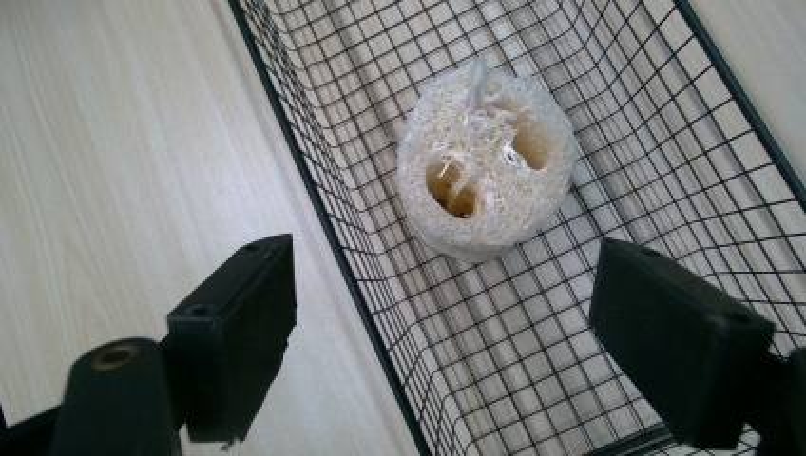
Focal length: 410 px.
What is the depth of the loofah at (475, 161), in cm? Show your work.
Physical size ~ 5.9 cm
Edge pixels: (402, 140), (566, 188)
Size in the image = sqrt((566 - 402)**2 + (188 - 140)**2) = 171 px
Depth = focal length * physical size / size in the image = 410 * 5.9 / 171 = 14.1 cm
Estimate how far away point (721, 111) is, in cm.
20.9
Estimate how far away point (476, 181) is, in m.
0.14
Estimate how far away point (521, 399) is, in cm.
20.7
